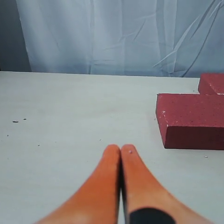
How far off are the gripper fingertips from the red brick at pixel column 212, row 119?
The gap is 32.7 cm.
